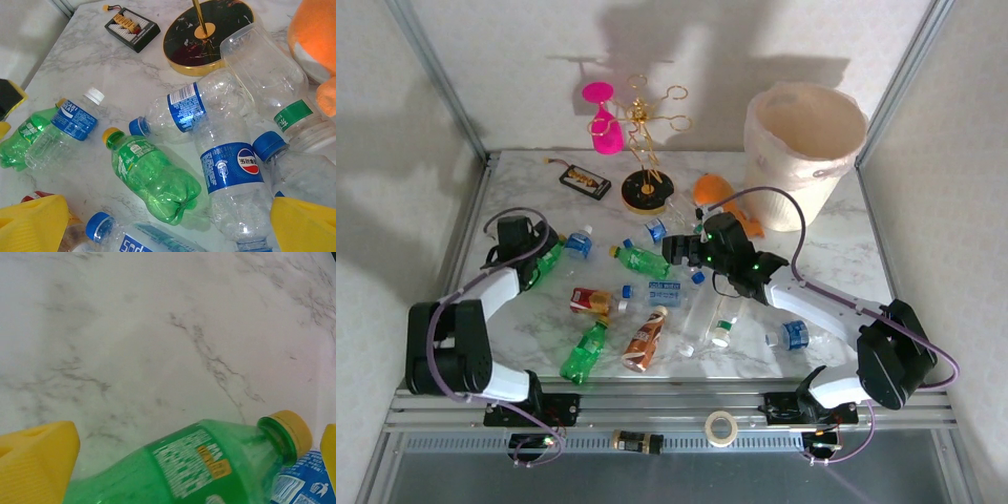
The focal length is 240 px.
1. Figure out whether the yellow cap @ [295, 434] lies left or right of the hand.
right
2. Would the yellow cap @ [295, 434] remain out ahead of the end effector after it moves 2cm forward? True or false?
true
